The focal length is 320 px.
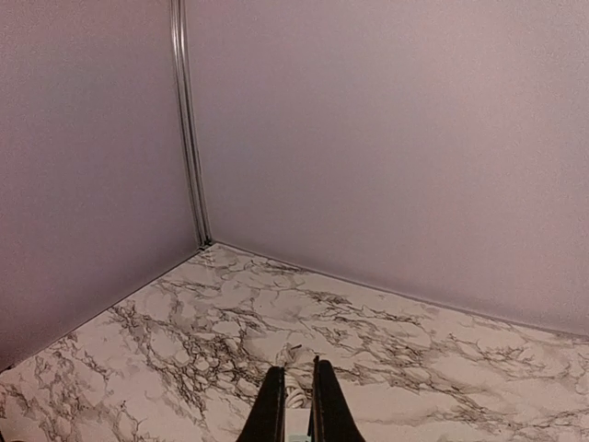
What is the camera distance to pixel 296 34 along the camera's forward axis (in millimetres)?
566

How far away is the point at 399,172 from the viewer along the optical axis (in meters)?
0.560

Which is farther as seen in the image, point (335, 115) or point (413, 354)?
point (335, 115)

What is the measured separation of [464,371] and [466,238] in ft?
0.786

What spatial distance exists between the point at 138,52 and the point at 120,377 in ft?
2.315

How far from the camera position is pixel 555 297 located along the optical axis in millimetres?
444

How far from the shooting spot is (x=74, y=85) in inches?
20.78

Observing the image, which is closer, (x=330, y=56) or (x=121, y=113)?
(x=330, y=56)

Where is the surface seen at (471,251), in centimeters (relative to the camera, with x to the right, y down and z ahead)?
(34.7, 6.2, 52.6)

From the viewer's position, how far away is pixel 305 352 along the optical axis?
0.502m

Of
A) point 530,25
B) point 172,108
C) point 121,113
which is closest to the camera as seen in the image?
point 530,25

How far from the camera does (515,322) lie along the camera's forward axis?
490 mm

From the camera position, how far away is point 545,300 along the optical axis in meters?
0.459

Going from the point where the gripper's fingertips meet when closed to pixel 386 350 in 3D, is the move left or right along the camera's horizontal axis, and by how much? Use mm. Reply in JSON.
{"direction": "right", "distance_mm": 166}

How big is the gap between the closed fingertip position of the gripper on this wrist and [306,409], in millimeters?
337

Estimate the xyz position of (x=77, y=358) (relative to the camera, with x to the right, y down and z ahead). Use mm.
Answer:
(-395, 264, 471)

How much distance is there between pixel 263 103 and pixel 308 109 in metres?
0.114

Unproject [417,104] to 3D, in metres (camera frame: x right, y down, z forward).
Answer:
(0.226, -0.197, 0.496)

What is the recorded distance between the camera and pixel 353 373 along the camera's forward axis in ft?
1.473

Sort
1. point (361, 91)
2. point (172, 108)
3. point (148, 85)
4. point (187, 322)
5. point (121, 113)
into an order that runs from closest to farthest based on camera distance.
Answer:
point (361, 91)
point (187, 322)
point (121, 113)
point (148, 85)
point (172, 108)

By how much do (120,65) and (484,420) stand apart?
96.6 cm

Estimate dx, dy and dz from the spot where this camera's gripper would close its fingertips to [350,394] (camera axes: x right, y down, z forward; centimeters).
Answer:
(9.2, 20.6, 31.8)

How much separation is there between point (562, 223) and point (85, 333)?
0.930 metres

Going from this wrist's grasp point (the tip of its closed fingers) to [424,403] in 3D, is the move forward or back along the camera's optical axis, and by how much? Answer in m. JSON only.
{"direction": "forward", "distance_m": 0.284}

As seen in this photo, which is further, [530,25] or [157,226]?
[157,226]

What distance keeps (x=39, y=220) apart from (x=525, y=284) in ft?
3.196

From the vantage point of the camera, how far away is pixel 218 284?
27.57 inches
